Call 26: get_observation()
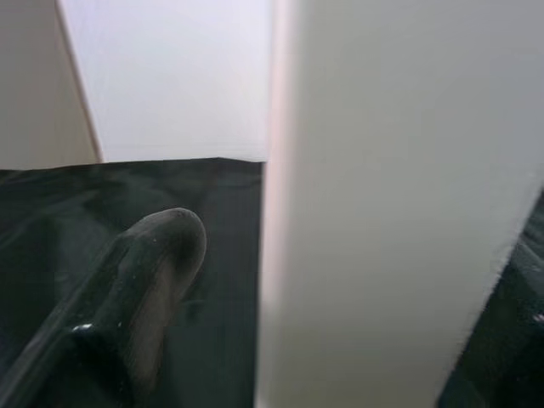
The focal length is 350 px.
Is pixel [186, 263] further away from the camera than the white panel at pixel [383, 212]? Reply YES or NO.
YES

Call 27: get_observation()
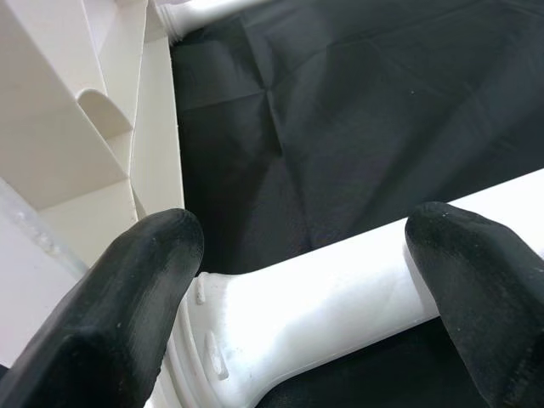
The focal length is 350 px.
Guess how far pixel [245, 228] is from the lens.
around 0.182 m

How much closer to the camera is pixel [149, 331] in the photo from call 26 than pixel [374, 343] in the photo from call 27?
0.050 m

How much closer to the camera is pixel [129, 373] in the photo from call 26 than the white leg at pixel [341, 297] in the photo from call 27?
0.052 m

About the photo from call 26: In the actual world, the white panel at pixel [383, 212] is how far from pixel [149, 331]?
around 0.047 m

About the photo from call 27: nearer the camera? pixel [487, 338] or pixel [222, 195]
pixel [487, 338]

